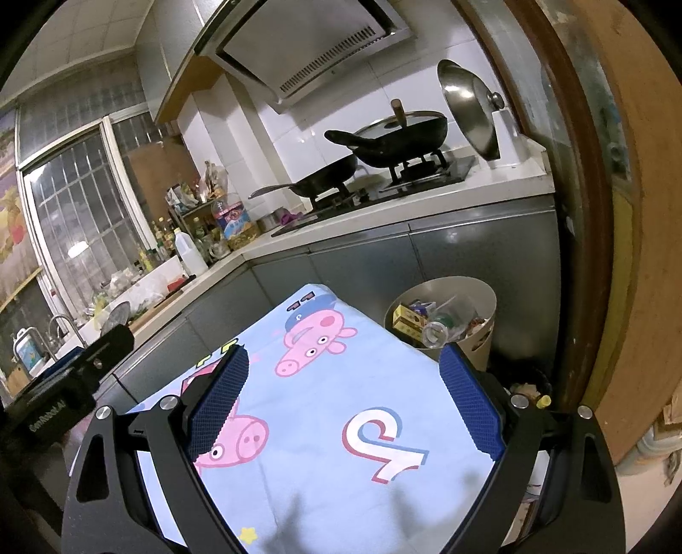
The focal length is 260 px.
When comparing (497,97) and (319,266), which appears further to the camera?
(319,266)

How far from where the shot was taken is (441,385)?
0.285 m

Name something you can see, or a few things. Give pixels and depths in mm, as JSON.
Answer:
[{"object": "beige bin", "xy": [482, 298], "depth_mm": 458}]

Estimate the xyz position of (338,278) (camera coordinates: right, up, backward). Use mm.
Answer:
(-14, 1, -859)

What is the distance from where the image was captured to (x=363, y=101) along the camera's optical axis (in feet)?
3.137

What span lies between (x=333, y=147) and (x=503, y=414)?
4.288 feet

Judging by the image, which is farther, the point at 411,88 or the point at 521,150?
the point at 411,88

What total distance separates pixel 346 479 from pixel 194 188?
156.4 centimetres

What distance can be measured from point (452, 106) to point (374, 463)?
0.667 metres

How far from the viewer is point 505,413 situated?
0.210 ft

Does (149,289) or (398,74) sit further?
(149,289)

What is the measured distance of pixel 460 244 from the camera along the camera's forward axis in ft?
1.866

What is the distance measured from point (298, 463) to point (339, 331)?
0.833ft

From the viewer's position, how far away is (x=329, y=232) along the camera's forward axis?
0.759 metres

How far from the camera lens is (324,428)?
11.87 inches

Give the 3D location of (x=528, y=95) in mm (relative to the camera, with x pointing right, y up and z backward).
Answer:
(431, 426, -376)

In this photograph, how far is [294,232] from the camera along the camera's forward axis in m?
0.886

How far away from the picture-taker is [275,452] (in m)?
0.287
